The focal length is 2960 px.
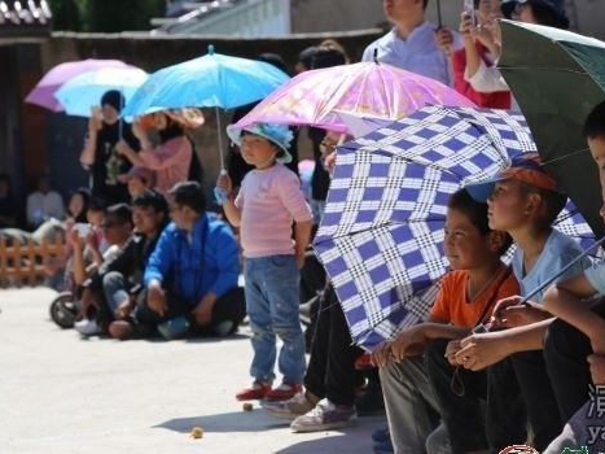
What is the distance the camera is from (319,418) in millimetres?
13102

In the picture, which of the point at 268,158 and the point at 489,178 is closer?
the point at 489,178

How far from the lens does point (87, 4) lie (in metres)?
60.6

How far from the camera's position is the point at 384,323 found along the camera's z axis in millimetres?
11216

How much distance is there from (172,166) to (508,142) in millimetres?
12001

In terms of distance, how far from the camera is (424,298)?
11.4 meters

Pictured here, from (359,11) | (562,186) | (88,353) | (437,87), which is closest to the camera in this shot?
(562,186)

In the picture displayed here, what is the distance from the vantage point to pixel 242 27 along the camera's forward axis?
1857 inches

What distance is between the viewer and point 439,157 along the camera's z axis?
11.1 m

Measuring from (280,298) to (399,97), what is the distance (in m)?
2.17

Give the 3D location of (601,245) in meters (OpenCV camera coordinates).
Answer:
(0.94, 0.06, 9.24)

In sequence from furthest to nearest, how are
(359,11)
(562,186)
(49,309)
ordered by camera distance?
(359,11) → (49,309) → (562,186)

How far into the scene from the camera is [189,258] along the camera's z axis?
20322mm

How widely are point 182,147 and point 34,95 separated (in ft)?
20.2

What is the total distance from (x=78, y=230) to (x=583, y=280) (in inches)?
622

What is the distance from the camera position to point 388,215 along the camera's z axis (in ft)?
37.5

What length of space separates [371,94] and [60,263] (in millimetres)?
15080

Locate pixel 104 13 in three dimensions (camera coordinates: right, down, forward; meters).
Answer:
(-4.15, -4.46, 61.89)

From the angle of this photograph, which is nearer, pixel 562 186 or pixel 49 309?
pixel 562 186

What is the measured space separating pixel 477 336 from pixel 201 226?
11175mm

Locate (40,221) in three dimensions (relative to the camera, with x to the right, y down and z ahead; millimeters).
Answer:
(-3200, -71, 36194)

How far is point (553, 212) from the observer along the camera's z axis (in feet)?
32.8

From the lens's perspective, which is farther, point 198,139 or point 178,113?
point 198,139
